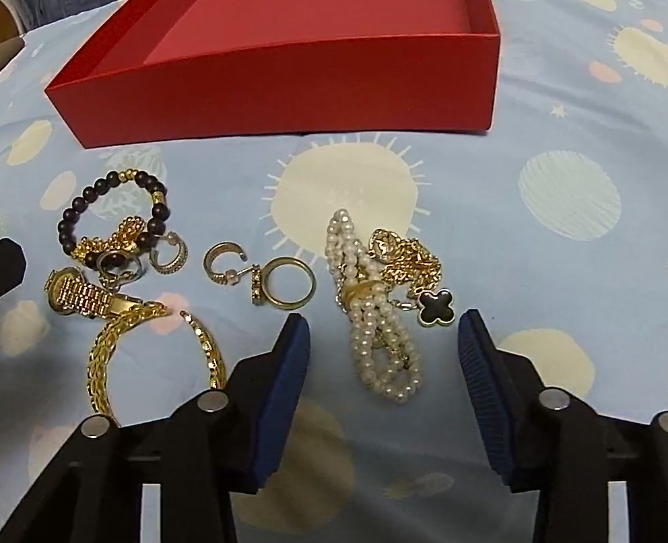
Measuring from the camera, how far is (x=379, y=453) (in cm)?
11.7

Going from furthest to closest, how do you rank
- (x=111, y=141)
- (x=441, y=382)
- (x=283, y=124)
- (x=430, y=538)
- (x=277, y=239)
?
1. (x=111, y=141)
2. (x=283, y=124)
3. (x=277, y=239)
4. (x=441, y=382)
5. (x=430, y=538)

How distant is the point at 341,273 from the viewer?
0.471ft

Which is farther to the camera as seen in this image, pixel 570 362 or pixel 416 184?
pixel 416 184

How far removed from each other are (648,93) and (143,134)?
11.16 inches

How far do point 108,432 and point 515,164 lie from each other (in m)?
0.171

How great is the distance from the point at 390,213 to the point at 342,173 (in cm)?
3.0

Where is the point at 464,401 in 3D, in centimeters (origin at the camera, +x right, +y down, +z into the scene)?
(3.9, 4.1, 12.0)

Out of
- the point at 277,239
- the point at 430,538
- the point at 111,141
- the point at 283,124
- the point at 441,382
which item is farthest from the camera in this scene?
the point at 111,141

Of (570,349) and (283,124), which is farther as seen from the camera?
(283,124)

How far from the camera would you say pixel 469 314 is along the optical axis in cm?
11.6

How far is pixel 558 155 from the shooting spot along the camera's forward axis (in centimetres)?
15.8

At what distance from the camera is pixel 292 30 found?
0.240 m

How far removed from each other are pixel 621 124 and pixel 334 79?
0.142 metres

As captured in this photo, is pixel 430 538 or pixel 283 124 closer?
pixel 430 538

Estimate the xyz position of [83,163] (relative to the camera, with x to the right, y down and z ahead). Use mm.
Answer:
(-153, -58, 211)

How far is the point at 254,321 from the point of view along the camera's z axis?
0.481ft

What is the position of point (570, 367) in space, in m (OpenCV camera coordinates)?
(0.076, 0.034, 0.118)

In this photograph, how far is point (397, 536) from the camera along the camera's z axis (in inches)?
4.08

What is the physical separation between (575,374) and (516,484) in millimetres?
66

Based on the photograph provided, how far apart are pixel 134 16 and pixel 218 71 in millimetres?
157

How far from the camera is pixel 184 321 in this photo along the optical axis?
0.150m

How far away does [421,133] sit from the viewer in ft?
0.576
